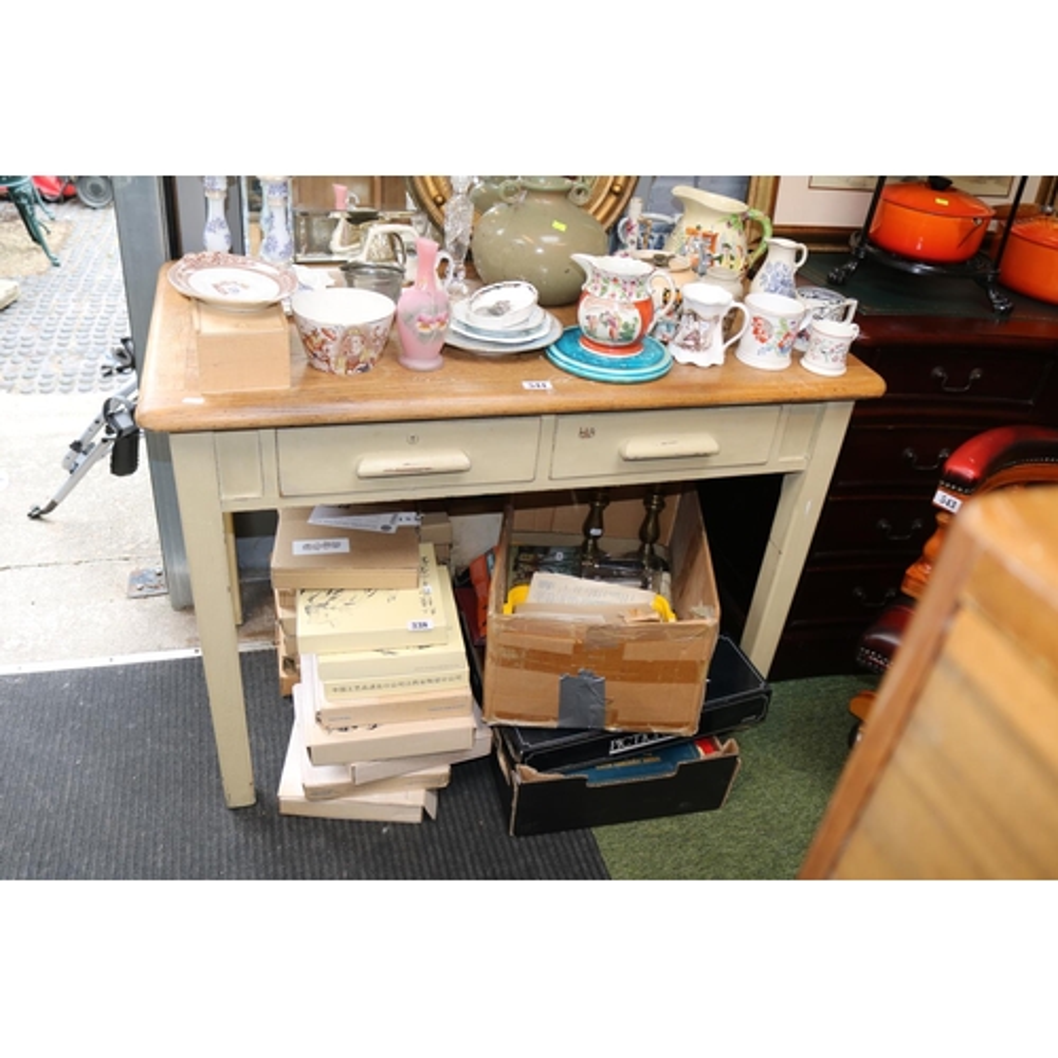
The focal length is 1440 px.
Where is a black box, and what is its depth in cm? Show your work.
Location: (597, 745)
Edge pixels: (513, 760), (767, 684)
Size in the image = √((767 - 513)² + (760 - 684)²) = 265 px
Physical size ≈ 42.9 cm
Depth = focal length · physical size / size in the image = 1440 · 42.9 / 265 = 233.1 cm
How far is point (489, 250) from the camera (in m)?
2.235
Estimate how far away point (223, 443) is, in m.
1.968
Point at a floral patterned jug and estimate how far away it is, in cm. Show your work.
Location: (424, 312)
Edge pixels: (420, 369), (430, 240)
Size in the image = √((430 - 420)² + (369 - 240)²) = 129 px
Physical size ≈ 18.3 cm
Depth = focal length · physical size / size in the image = 1440 · 18.3 / 129 = 204.3 cm
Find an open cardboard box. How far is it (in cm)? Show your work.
Location: (604, 650)
Edge pixels: (551, 726), (680, 485)
Size in the image = √((680 - 551)² + (726 - 485)²) = 273 px
Physical size ≈ 42.4 cm
Depth = focal length · physical size / size in the image = 1440 · 42.4 / 273 = 223.6 cm
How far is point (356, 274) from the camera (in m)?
2.221
